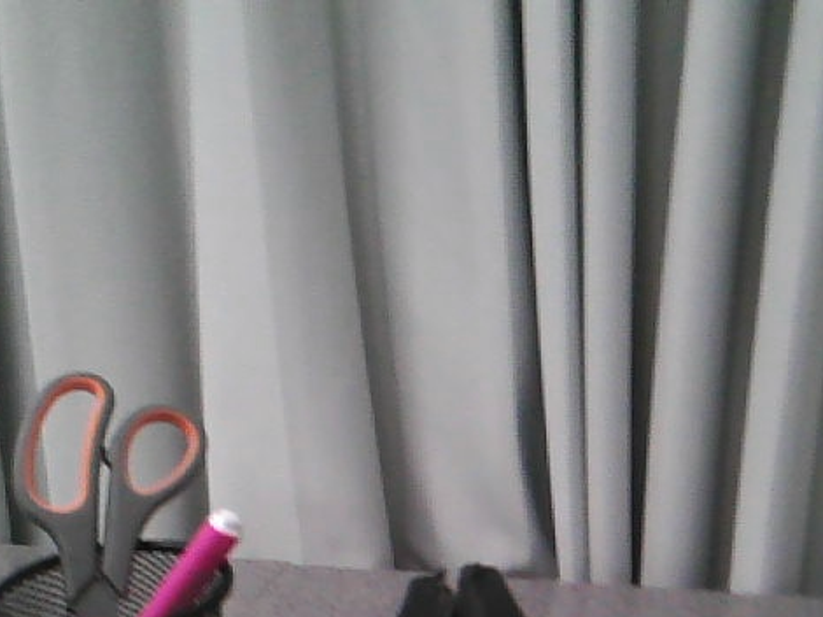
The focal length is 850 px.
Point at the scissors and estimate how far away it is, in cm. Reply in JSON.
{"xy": [95, 570], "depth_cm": 35.5}
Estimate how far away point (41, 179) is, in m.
0.557
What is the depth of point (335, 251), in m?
0.559
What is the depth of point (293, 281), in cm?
55.0
